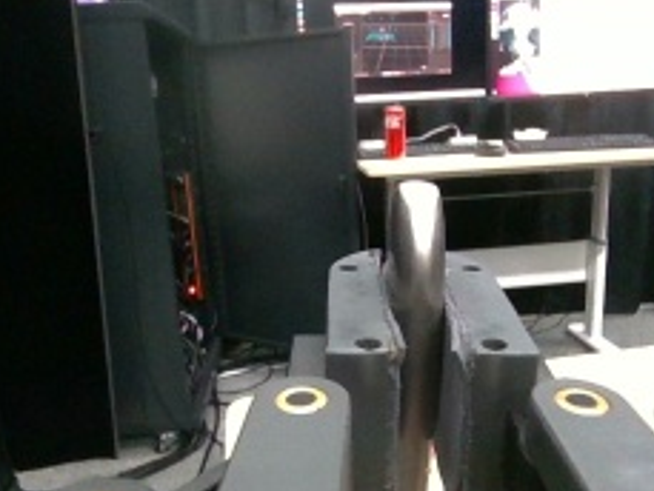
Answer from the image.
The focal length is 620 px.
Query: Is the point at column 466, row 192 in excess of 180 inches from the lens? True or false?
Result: false
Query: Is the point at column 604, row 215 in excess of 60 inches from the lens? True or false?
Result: true
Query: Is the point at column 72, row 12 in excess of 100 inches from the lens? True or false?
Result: false
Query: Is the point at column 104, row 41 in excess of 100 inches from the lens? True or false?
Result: false
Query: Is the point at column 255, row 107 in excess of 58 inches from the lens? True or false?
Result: true
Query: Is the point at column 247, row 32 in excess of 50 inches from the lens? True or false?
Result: true
